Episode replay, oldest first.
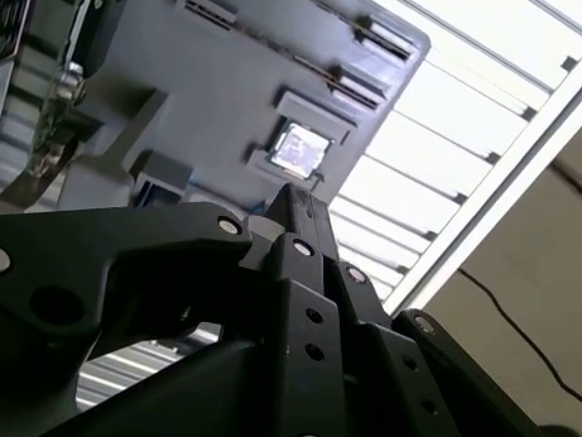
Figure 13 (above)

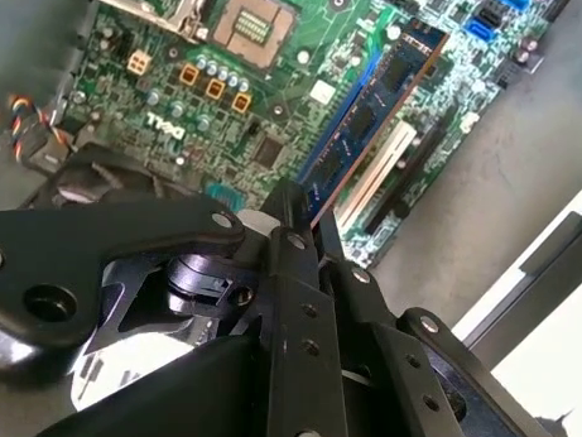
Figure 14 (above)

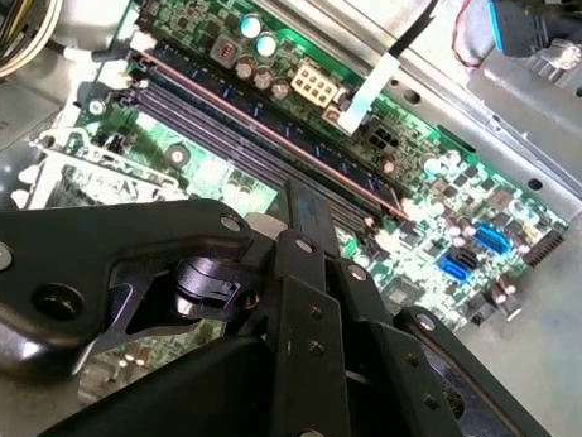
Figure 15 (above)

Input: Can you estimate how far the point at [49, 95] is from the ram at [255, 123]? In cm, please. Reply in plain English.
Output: Around 11.0 cm.
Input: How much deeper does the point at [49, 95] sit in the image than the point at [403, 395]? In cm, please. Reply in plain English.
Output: The point at [49, 95] sits 16.2 cm further back.
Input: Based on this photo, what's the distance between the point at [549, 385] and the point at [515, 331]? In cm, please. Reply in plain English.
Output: Close to 3.8 cm.
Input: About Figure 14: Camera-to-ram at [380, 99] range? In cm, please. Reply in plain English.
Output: It's about 13.9 cm away.
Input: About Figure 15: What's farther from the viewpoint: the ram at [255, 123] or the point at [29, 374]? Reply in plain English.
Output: That's the ram at [255, 123].
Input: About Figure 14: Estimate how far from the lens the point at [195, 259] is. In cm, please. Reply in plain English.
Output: The camera is 10.9 cm from the point at [195, 259].
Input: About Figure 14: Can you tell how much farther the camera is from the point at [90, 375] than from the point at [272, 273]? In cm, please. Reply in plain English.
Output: Roughly 33.7 cm.
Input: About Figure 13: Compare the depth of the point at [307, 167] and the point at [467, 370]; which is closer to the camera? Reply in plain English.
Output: Looks like the point at [467, 370].
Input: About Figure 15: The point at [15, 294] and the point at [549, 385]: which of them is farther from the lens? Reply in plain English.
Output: The point at [549, 385] is the farther one.
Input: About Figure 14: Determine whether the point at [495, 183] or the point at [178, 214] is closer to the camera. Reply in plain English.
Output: The closer one is the point at [178, 214].
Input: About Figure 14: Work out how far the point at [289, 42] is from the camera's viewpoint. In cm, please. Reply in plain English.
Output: The camera is 31.2 cm from the point at [289, 42].
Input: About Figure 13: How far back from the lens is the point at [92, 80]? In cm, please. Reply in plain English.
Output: It's about 34.0 cm away.
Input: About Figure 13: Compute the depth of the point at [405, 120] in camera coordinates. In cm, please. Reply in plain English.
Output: Close to 36.7 cm.
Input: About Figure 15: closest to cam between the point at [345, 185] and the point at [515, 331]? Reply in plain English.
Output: The point at [345, 185] is closest.
